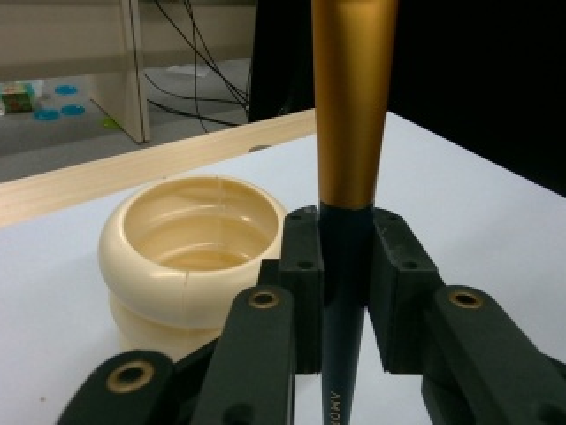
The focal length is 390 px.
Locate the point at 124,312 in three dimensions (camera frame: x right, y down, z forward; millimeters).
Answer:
(-80, 51, 200)

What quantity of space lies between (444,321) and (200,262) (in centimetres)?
20.5

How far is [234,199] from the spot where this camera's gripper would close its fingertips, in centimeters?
14.2

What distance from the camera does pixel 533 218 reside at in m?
0.419

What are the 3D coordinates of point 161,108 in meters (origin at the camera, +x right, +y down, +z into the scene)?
(-0.629, -0.542, 2.053)

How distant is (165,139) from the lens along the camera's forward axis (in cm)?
180.8

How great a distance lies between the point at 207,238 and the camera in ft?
0.839

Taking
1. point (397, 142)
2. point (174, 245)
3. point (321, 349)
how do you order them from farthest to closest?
point (397, 142) → point (174, 245) → point (321, 349)

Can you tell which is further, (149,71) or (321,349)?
(149,71)

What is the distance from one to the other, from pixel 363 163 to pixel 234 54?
1.852m

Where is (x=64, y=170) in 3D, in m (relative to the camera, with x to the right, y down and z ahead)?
(-0.237, -0.045, 0.433)

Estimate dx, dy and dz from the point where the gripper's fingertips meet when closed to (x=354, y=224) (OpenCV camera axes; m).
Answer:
(-0.001, -0.005, -0.023)

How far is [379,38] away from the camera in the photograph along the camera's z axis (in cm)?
6.8

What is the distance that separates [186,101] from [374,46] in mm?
2230

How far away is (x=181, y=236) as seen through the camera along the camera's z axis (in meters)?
0.247

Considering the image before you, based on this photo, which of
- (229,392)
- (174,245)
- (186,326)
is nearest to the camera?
(229,392)

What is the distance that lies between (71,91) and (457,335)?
95.65 inches

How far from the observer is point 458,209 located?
0.420m

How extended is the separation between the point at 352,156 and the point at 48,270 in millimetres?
289

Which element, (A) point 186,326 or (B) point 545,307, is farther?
(B) point 545,307

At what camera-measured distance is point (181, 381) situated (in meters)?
0.065

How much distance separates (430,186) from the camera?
45.3 cm

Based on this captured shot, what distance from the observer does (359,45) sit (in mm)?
68

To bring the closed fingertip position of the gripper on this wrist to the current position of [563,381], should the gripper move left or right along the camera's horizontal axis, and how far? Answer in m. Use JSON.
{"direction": "right", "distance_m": 0.019}

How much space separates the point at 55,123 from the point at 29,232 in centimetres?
177.7

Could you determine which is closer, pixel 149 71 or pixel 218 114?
pixel 218 114

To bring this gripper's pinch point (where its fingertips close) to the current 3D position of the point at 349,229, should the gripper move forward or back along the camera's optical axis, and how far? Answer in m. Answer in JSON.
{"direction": "back", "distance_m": 0.022}
